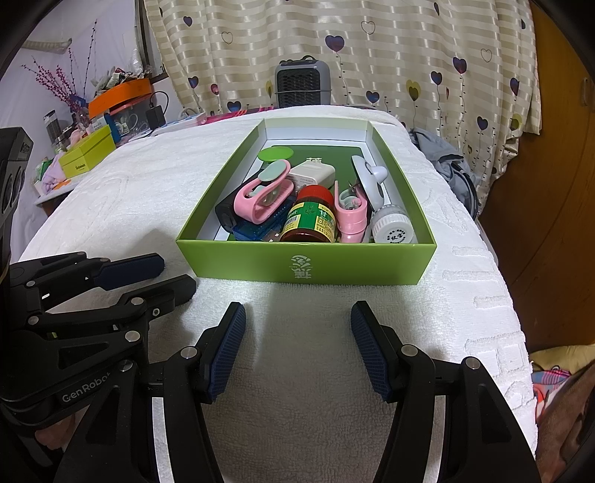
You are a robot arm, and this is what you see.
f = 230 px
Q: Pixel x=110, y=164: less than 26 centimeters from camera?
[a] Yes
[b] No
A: [b] No
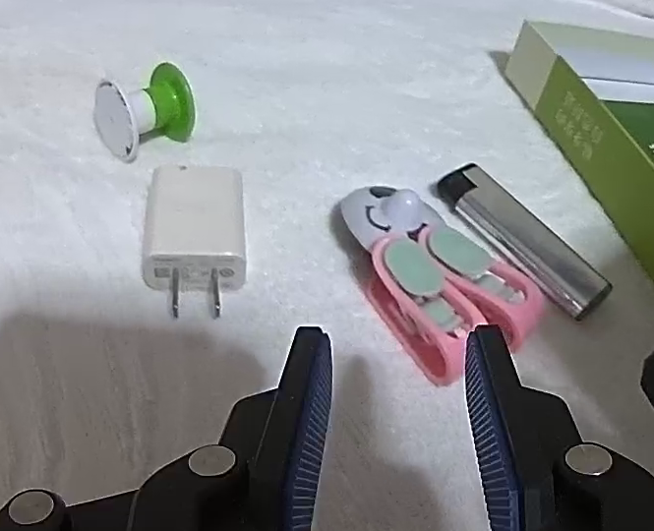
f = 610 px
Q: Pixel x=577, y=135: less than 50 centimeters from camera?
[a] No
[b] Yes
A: [b] Yes
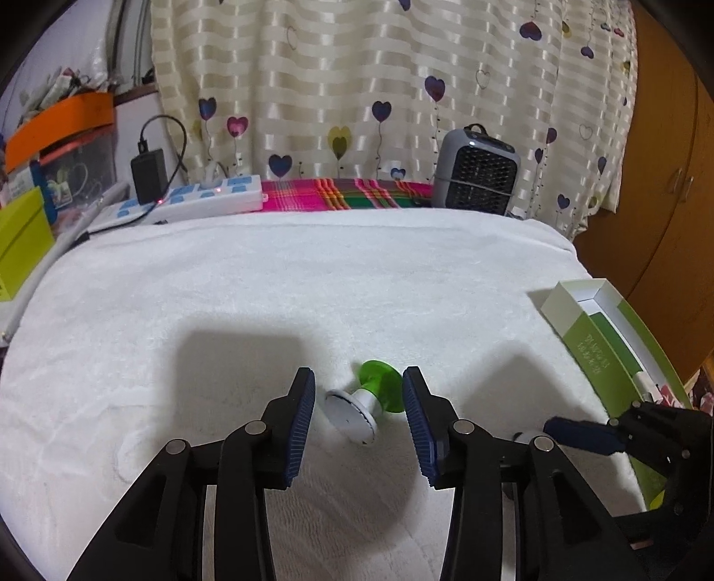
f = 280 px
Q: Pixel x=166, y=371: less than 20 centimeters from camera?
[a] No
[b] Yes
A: [b] Yes
